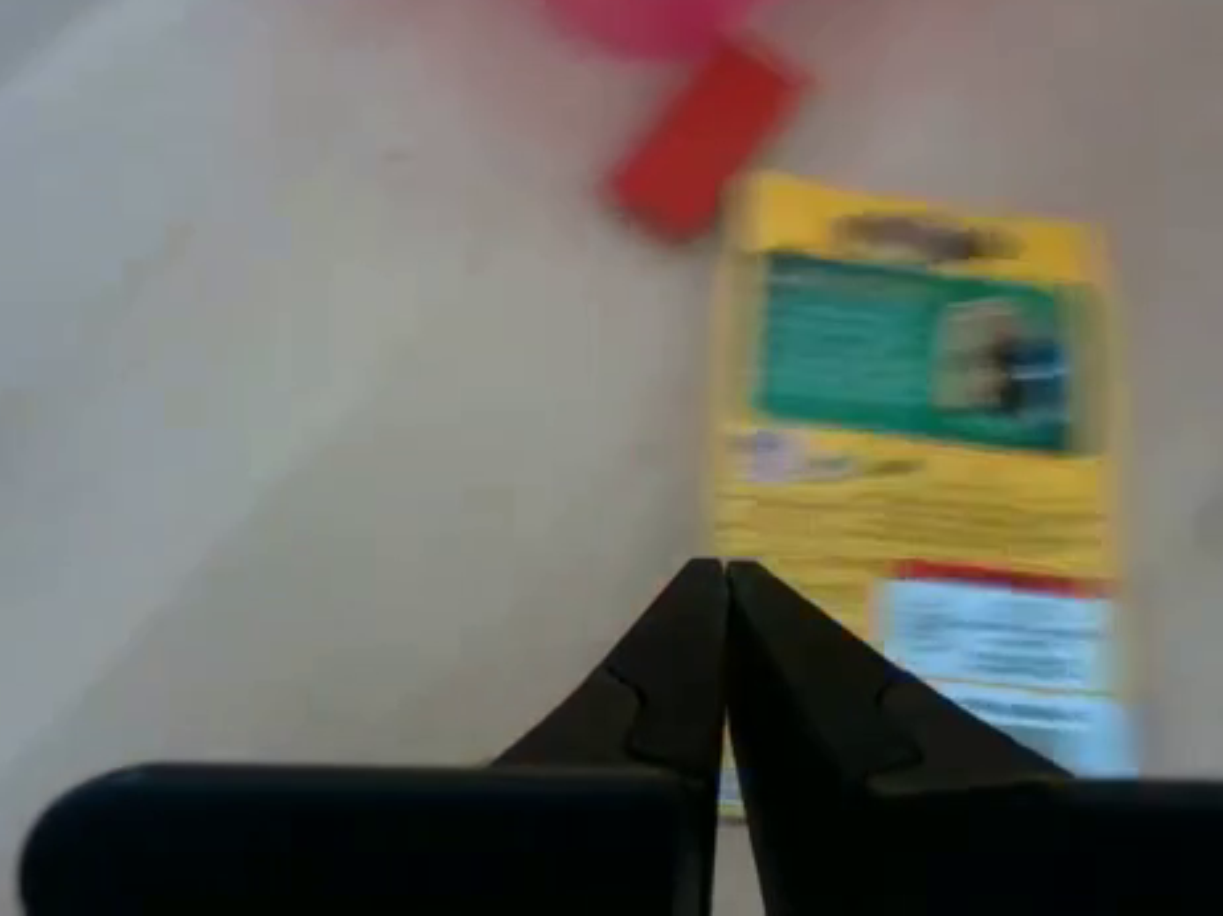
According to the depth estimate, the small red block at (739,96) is 18.4 centimeters from the camera.
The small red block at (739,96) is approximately 2.1 centimeters in width.
